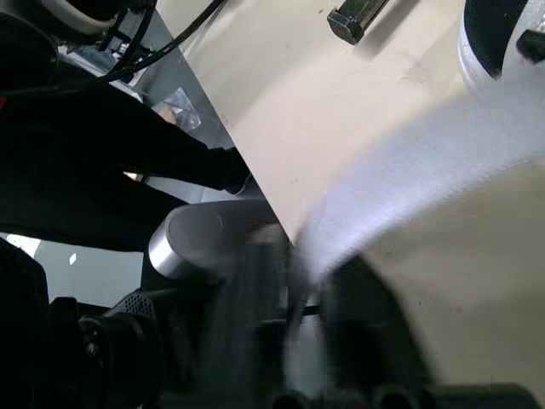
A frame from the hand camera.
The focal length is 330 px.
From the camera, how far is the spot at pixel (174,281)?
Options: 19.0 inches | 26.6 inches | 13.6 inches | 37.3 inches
13.6 inches
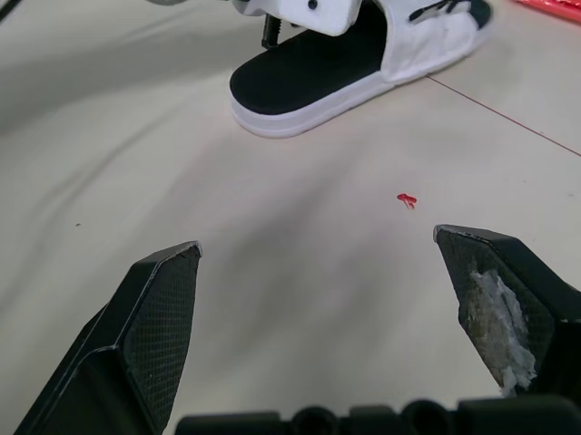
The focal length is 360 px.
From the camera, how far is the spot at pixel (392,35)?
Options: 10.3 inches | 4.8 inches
10.3 inches
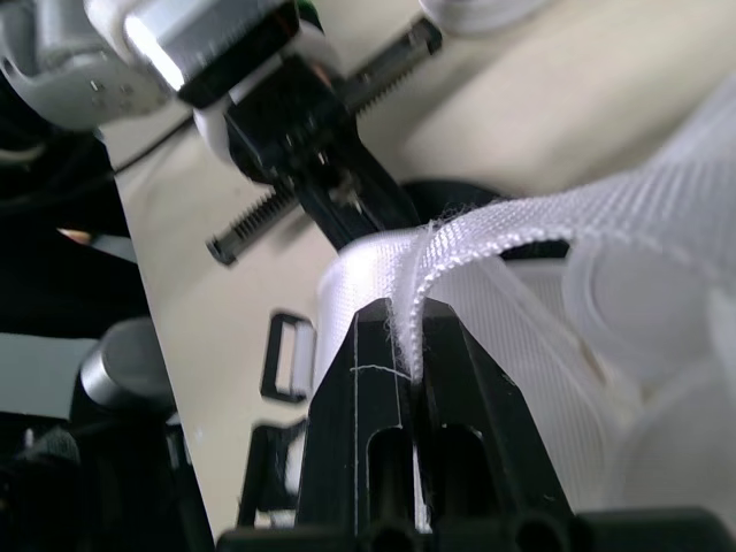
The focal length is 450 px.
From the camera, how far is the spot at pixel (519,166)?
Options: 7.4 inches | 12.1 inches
7.4 inches
